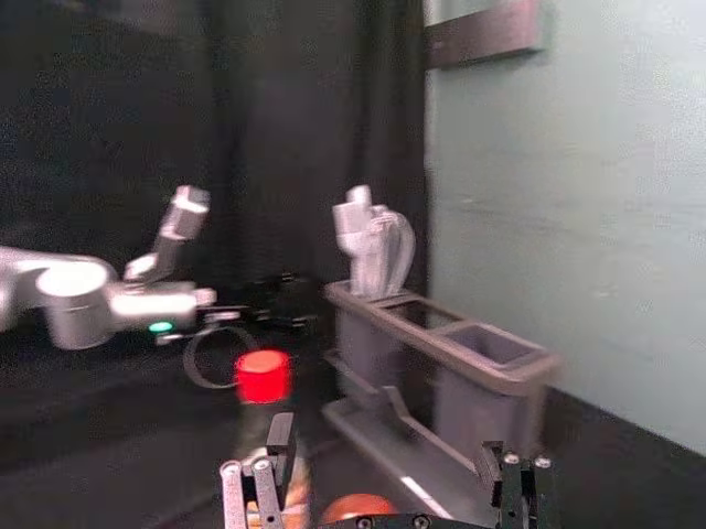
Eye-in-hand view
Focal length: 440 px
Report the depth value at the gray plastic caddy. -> 12.8 inches
